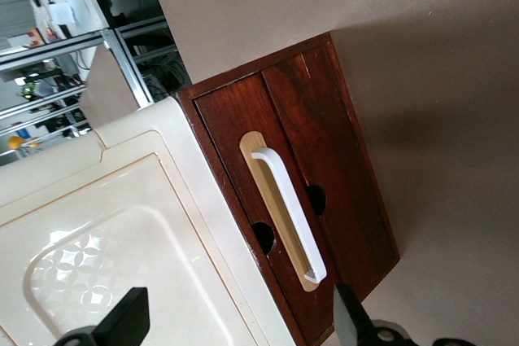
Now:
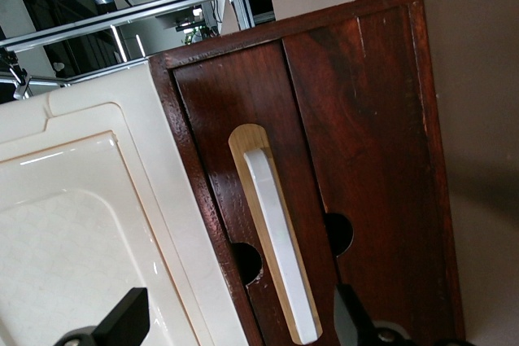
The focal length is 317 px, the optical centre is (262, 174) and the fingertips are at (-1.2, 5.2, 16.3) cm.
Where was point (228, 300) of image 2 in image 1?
[257, 271]
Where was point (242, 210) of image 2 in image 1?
[255, 196]
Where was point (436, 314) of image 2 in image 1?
[382, 243]
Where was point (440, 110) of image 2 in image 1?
[354, 106]
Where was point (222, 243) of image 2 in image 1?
[246, 225]
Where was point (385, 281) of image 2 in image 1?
[350, 227]
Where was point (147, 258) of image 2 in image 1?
[194, 255]
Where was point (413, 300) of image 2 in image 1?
[368, 236]
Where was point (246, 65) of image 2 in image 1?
[242, 91]
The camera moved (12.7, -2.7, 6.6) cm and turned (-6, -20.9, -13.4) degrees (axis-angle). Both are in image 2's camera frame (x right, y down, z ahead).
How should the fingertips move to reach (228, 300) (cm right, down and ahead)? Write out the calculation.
Match in image 1: (257, 271)
Lens distortion: small
Corrected for the turn = (257, 271) rotated by (6, 20.9, 13.4) degrees = (355, 249)
Disparity in x = 355 - 228 = 127 px
Pixels from centre = 355 - 262 = 93 px
Depth = (focal length × move right - pixels from centre × move ahead) / disparity = (317 × 12.7 - 93 × 6.6) / 127 = (4025.9 - 613.8) / 127 = 3412.1 / 127 = 26.9 cm
Right of the camera = (x - centre x) × depth / focal length = (228 - 262) × 26.9 / 317 = -2.9 cm
Down from the camera = (y - centre y) × depth / focal length = (300 - 174) × 26.9 / 317 = 10.7 cm
From the fingertips = (right, down, depth) - fingertips = (-2.9, 10.7, 26.9) - (-1.2, 5.2, 16.3) = (-1.7, 5.5, 10.6) cm
If I closed now, would that point be between the fingertips? no
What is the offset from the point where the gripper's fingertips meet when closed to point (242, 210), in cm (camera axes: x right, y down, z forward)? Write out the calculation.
Match in image 1: (255, 196)
Lens distortion: small
Corrected for the turn = (255, 196) rotated by (6, 20.9, 13.4) degrees = (373, 175)
Disparity in x = 373 - 242 = 131 px
Pixels from centre = 373 - 262 = 111 px
Depth = (focal length × move right - pixels from centre × move ahead) / disparity = (317 × 12.7 - 111 × 6.6) / 131 = (4025.9 - 732.6) / 131 = 3293.3 / 131 = 25.1 cm
Right of the camera = (x - centre x) × depth / focal length = (242 - 262) × 25.1 / 317 = -1.6 cm
Down from the camera = (y - centre y) × depth / focal length = (210 - 174) × 25.1 / 317 = 2.9 cm
From the fingertips = (right, down, depth) - fingertips = (-1.6, 2.9, 25.1) - (-1.2, 5.2, 16.3) = (-0.4, -2.3, 8.8) cm
If I closed now, would that point be between the fingertips? no
